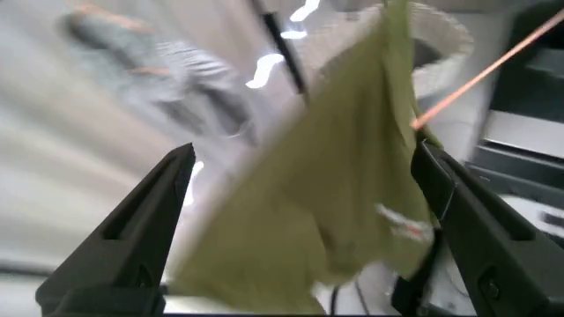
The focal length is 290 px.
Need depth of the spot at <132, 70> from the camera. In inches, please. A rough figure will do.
19

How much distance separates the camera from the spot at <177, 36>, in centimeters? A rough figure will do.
123

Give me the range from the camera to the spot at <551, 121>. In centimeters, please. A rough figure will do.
38

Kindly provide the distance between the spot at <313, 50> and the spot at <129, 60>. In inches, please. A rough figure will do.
30

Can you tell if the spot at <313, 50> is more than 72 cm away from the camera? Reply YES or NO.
YES

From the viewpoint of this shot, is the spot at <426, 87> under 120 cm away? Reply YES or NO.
YES

